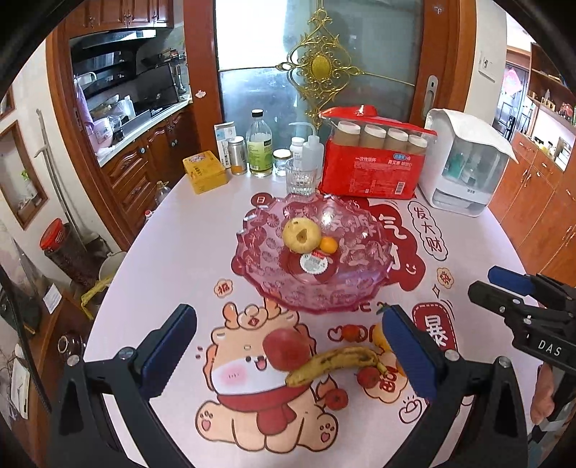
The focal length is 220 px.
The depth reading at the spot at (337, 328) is 13.5 inches.
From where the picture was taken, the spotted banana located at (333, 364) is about 10.8 inches away.
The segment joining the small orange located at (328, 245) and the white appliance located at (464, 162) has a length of 19.9 inches.
